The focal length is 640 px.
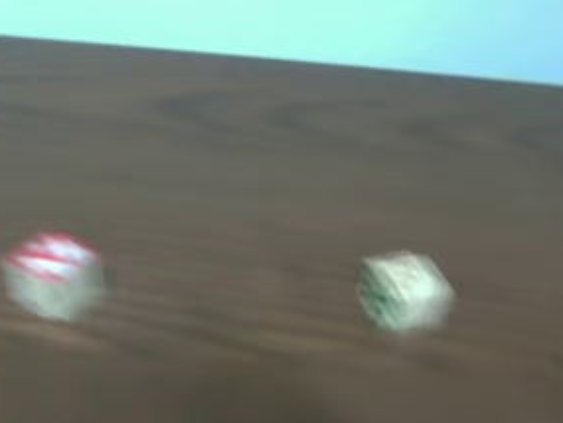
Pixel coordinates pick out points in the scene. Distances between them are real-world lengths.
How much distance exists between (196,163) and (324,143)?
106mm

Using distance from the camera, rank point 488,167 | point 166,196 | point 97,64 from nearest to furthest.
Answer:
1. point 166,196
2. point 488,167
3. point 97,64

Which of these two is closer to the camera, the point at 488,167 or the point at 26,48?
the point at 488,167

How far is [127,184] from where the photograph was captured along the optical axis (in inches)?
17.14

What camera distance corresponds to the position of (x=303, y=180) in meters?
0.46

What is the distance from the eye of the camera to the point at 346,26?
24.14 inches

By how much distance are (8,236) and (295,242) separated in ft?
0.57

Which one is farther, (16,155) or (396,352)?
(16,155)

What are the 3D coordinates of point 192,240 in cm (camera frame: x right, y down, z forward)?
(-5.6, 1.8, 39.9)

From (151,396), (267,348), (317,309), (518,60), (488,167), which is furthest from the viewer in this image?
(518,60)

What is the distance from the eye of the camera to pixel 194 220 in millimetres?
414

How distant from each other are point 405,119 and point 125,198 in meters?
0.26

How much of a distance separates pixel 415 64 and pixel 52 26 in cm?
34.5

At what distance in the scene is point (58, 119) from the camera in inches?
19.12

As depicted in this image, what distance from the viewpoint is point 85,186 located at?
427mm

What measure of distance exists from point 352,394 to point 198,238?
0.14 metres

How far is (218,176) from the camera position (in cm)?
45.5

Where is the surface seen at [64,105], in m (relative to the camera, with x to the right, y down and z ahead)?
(-0.170, -0.082, 0.502)

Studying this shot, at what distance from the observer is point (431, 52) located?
0.63m

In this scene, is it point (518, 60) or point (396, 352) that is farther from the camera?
point (518, 60)

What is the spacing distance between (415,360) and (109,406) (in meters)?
0.16

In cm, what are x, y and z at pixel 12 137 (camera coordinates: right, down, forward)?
(-19.4, -5.3, 46.0)

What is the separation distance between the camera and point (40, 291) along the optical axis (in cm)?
32.5
